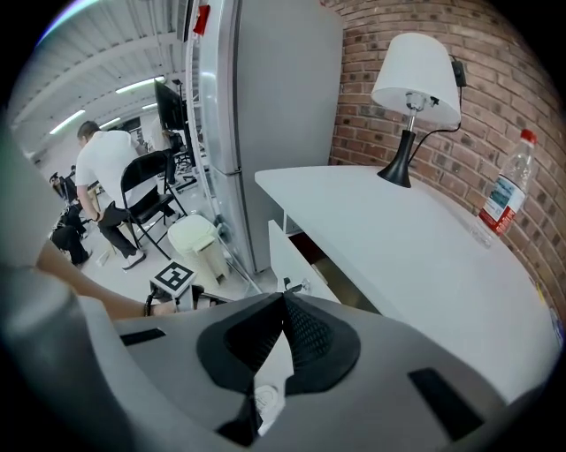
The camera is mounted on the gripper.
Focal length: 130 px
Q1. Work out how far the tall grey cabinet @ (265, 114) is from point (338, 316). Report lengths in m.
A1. 0.529 meters.

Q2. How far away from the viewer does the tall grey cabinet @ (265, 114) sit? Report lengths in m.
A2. 0.370 meters.

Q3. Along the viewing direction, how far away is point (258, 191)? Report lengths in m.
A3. 0.527 meters.

